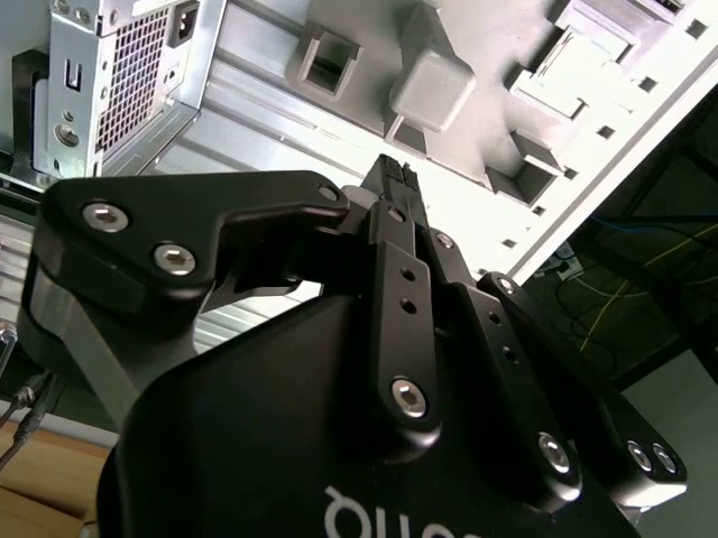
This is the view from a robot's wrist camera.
nearest to cam (pixel column 395, row 382|pixel column 230, row 271)	Pixel column 395, row 382
pixel column 620, row 130 camera depth	13.3 in
pixel column 473, row 38 ↔ pixel column 620, row 130 distance	5.5 in
closest between pixel column 429, row 45 and pixel column 102, row 43	Pixel column 102, row 43
shallower of pixel column 473, row 38 and pixel column 716, row 149	Pixel column 473, row 38
pixel column 102, row 43 distance from pixel column 395, row 382	6.4 in
